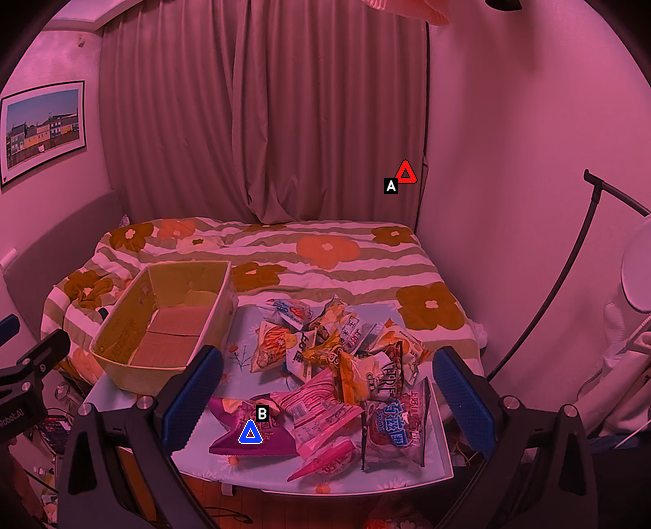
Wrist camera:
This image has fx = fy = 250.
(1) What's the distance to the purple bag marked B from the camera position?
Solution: Relative to the camera, the purple bag marked B sits at a depth of 27.1 cm.
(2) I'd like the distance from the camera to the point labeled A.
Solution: From the lens, the point labeled A is about 144.5 cm away.
